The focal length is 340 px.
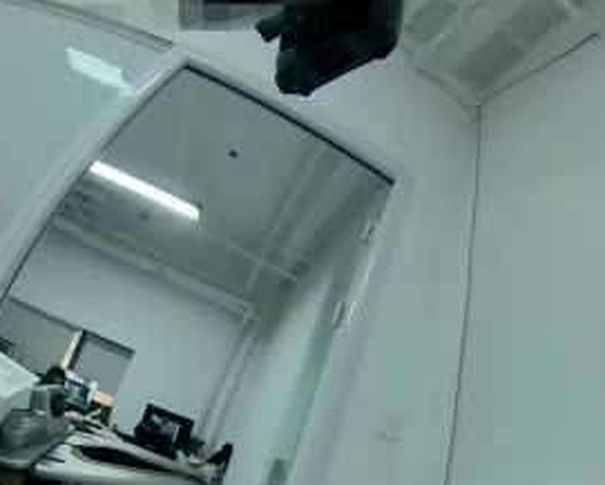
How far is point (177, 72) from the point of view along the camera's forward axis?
1.276 meters

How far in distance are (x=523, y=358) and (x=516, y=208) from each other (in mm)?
546

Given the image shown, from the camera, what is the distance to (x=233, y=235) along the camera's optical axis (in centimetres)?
455.0

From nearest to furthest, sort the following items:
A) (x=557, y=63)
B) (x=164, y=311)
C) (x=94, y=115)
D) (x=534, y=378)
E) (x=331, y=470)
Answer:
(x=534, y=378) < (x=331, y=470) < (x=94, y=115) < (x=557, y=63) < (x=164, y=311)

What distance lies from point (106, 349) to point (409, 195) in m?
4.569

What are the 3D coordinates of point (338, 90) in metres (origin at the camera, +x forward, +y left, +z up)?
(1.485, -0.134, 0.652)

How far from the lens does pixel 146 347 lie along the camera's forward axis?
435.2 cm

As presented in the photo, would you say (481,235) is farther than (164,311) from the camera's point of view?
No

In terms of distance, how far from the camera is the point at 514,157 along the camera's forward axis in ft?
3.844

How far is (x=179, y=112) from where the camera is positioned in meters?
3.545

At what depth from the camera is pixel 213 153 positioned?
12.409 feet

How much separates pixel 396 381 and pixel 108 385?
176.03 inches

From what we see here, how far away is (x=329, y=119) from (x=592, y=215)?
985mm

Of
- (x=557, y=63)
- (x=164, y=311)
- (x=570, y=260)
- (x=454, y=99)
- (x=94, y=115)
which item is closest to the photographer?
(x=570, y=260)

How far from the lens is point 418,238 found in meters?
1.232

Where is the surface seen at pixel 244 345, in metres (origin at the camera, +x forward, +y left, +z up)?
(4.682, 0.852, -1.405)

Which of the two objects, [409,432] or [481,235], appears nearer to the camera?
[409,432]

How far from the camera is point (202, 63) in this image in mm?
1298

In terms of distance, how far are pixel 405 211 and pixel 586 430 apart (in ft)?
3.219

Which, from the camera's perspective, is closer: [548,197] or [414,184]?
[548,197]

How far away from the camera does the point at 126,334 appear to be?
4385mm

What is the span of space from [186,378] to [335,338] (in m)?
3.954

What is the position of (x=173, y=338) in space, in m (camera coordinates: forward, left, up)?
(4.497, 1.804, -1.220)
